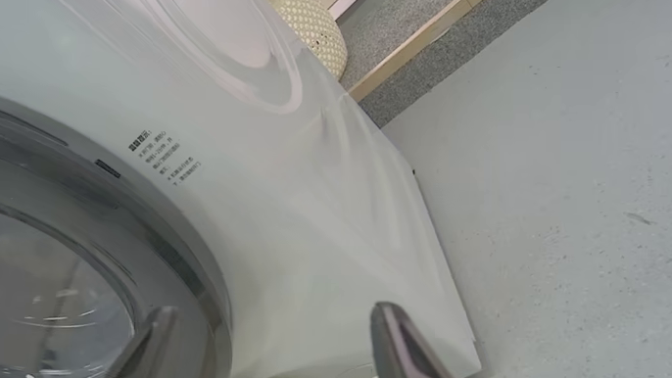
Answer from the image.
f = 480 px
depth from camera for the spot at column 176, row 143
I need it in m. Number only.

0.351

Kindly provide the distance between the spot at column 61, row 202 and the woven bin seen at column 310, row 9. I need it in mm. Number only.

809

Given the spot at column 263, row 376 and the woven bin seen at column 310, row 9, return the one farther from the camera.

woven bin seen at column 310, row 9

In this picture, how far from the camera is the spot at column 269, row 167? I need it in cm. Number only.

40.4

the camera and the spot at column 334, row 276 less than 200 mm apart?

Nope.

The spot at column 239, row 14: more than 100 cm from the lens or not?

Nope.

